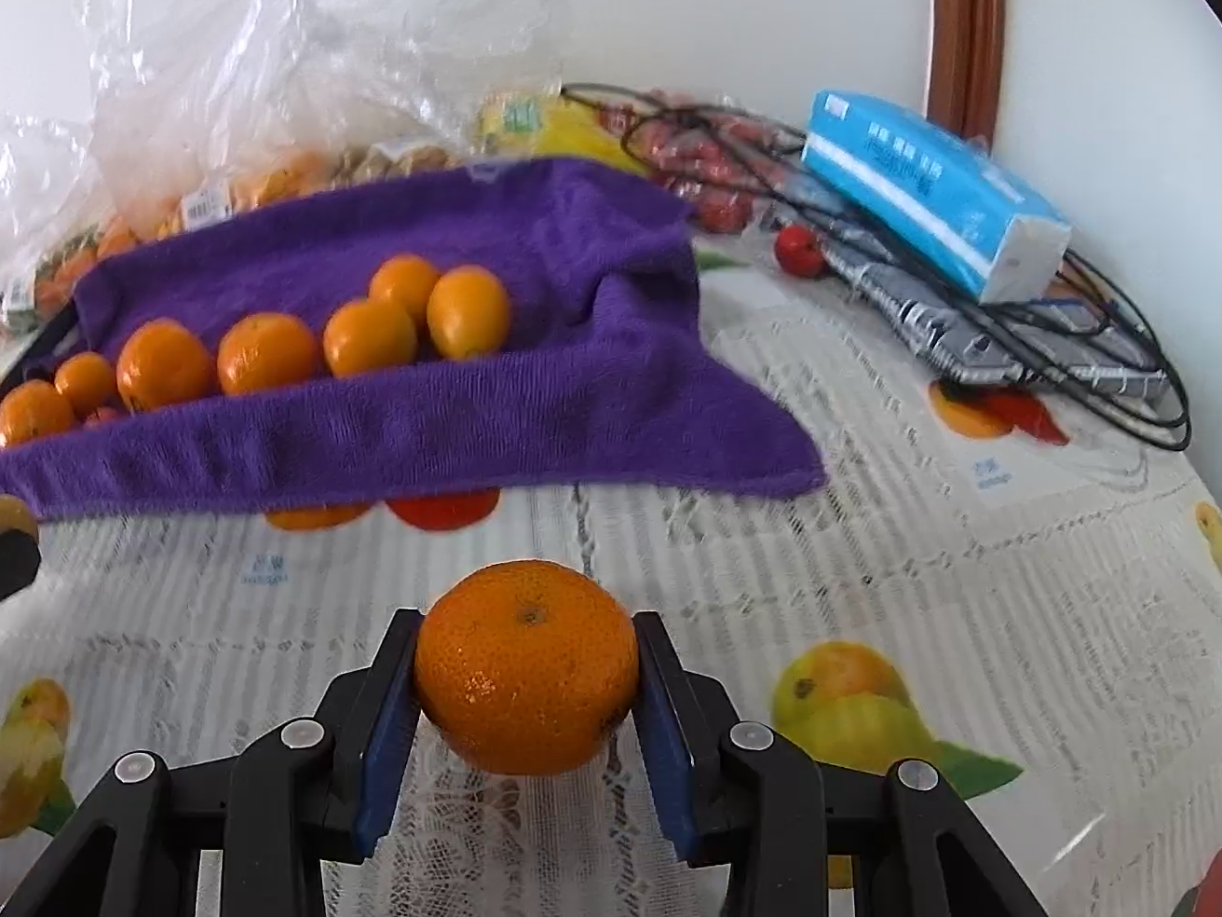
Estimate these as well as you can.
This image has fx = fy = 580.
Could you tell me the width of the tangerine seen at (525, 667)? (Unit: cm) 4.0
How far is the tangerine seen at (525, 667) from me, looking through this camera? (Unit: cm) 9.1
